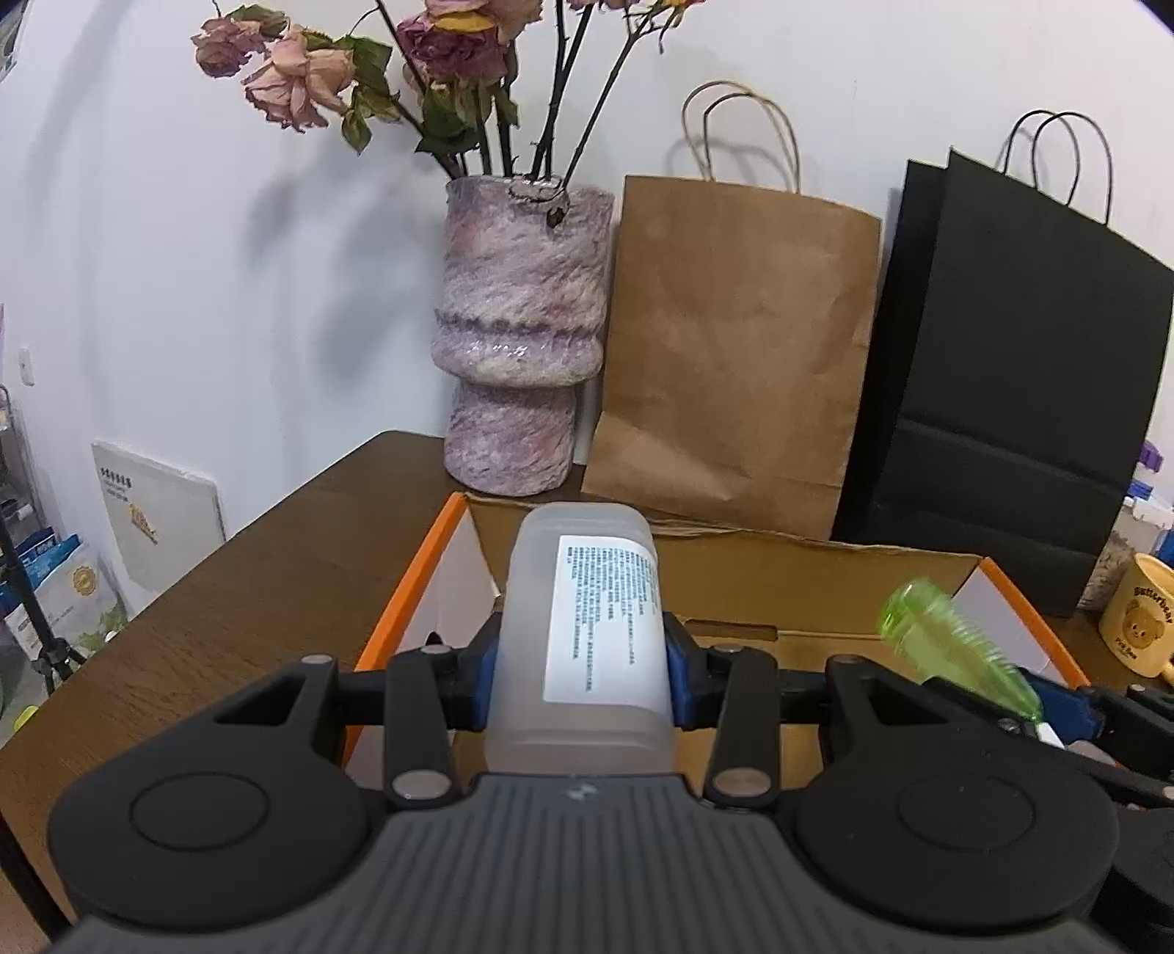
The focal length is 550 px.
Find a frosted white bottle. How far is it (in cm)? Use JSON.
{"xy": [580, 700], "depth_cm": 10.5}
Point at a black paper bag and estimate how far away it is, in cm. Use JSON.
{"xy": [1021, 329], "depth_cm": 29.0}
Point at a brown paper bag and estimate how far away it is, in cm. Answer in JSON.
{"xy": [743, 293], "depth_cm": 38.2}
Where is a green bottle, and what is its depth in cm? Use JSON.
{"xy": [923, 624], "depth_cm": 18.1}
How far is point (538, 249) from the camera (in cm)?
34.4
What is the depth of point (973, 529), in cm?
35.1
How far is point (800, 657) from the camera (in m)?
0.301
